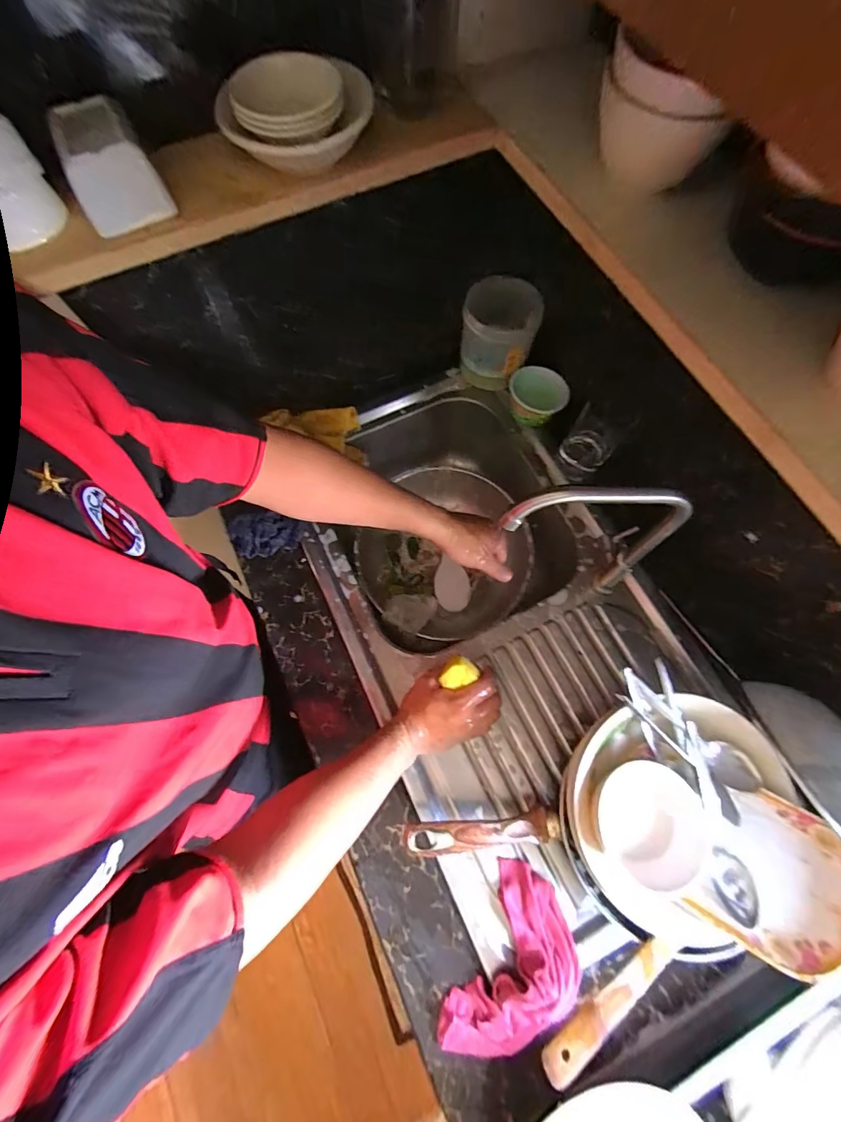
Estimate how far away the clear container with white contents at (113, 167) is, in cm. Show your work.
Endpoints: (71, 102), (141, 229)
Actual span ≈ 11.0 cm
Span in pixels = √((141 - 71)² + (229 - 102)²) = 145 px
Focal length ≈ 420 px
Depth = focal length × actual span / span in pixels = 420 × 11.0 / 145 = 31.9 cm
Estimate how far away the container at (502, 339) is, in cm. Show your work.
Endpoints: (499, 275), (499, 390)
Actual span ≈ 18.1 cm
Span in pixels = 390 - 275 = 115 px
Depth = focal length × actual span / span in pixels = 420 × 18.1 / 115 = 66.1 cm
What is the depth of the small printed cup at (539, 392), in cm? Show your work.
Endpoints: (508, 392), (570, 392)
Actual span ≈ 10.0 cm
Span in pixels = 570 - 508 = 62 px
Depth = focal length × actual span / span in pixels = 420 × 10.0 / 62 = 67.7 cm
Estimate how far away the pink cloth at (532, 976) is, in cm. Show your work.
Endpoints: (528, 863), (452, 1053)
Actual span ≈ 21.9 cm
Span in pixels = √((528 - 452)² + (1053 - 863)²) = 205 px
Depth = focal length × actual span / span in pixels = 420 × 21.9 / 205 = 44.9 cm
